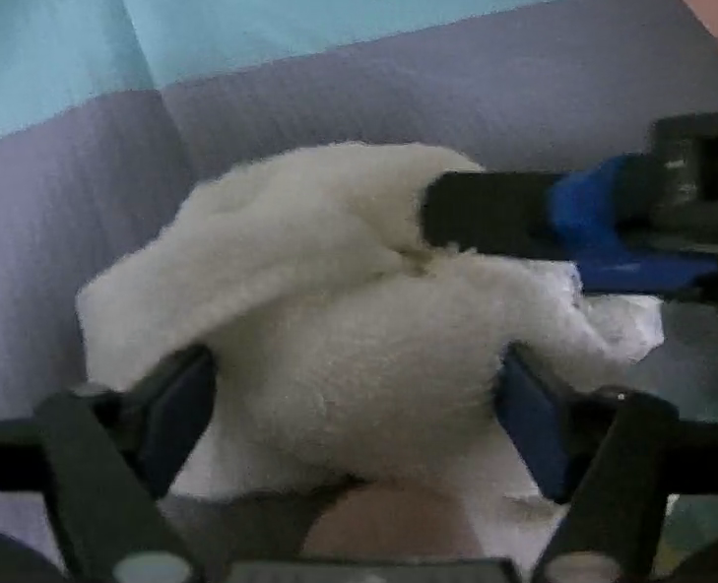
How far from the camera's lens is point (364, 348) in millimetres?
136

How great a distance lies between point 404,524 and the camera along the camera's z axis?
150 mm

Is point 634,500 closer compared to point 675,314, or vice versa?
point 634,500

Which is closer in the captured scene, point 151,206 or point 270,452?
point 270,452

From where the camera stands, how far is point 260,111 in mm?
218

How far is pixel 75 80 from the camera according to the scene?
20.5cm

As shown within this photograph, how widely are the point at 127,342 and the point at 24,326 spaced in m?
0.053

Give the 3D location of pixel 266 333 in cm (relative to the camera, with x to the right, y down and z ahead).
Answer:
(-1.8, 0.8, 14.0)

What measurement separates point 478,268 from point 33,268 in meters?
0.114

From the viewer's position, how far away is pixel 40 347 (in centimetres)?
17.1

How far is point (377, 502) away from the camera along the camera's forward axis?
0.151 meters

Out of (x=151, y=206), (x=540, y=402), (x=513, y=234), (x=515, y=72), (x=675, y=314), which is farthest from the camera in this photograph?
(x=515, y=72)

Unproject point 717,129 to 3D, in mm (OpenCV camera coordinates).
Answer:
(54, -23, 98)

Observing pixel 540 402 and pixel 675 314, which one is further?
pixel 675 314

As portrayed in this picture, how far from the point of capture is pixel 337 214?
14.9cm

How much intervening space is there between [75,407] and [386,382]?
0.059 metres

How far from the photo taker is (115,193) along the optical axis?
0.639 feet

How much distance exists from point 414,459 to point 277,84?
132 mm

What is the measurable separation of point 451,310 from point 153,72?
132 millimetres

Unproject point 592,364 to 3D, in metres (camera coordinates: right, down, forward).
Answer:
(0.049, 0.016, 0.149)

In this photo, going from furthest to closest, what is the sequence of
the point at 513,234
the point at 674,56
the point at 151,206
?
the point at 674,56, the point at 151,206, the point at 513,234

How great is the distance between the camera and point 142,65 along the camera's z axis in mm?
214

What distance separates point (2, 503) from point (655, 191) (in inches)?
5.93
